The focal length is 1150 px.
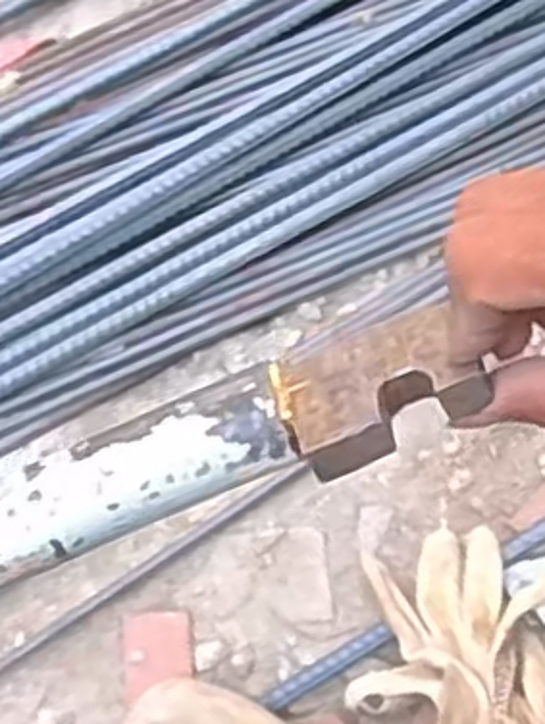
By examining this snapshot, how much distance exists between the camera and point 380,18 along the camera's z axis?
0.841m

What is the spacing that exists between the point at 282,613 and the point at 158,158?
321 mm

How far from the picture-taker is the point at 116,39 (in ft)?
2.882

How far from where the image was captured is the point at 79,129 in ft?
2.776

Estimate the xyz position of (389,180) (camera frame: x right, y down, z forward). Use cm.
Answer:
(8.2, -12.8, 79.9)

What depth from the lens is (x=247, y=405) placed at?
1.086 feet

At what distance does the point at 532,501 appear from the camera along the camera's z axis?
0.764 meters

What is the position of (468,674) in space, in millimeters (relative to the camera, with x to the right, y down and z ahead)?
(119, 186, 712)

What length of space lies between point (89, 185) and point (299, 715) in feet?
1.256

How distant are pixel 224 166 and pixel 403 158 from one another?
0.126 metres

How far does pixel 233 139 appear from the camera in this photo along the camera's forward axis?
81.1cm

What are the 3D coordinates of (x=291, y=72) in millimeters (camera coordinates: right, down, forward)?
(13, -212, 829)

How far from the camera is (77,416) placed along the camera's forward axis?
0.820 m

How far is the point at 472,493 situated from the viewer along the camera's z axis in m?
0.774

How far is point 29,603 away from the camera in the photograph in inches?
31.64
